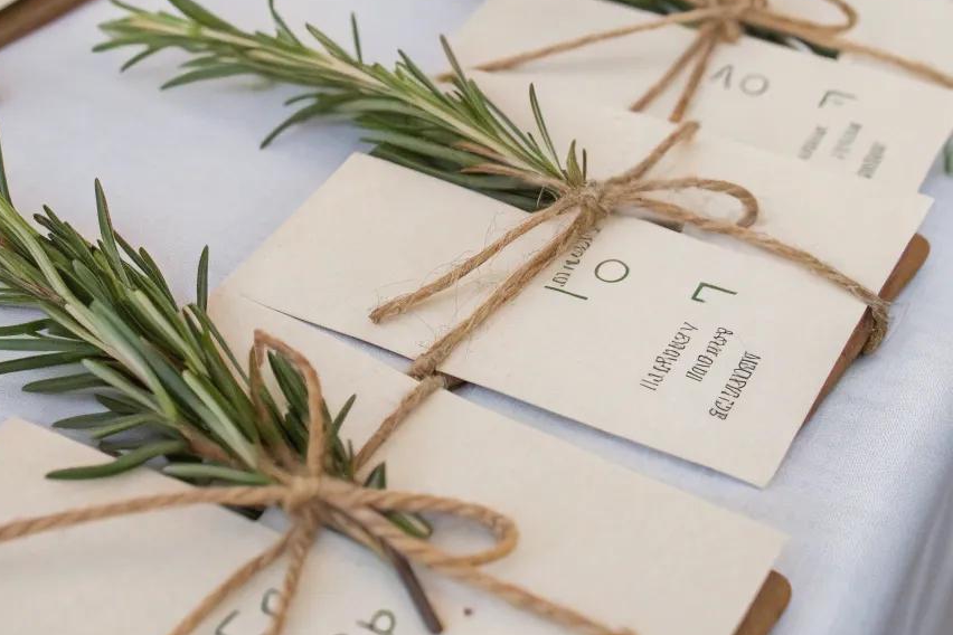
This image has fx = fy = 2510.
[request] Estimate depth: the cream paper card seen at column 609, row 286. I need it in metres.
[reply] 0.41 metres
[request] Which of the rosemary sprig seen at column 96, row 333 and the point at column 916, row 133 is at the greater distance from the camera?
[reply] The point at column 916, row 133
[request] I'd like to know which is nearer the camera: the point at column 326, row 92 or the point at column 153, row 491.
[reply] The point at column 153, row 491
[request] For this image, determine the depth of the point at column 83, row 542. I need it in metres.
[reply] 0.36 metres
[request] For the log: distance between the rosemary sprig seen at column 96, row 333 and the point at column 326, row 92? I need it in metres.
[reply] 0.09 metres
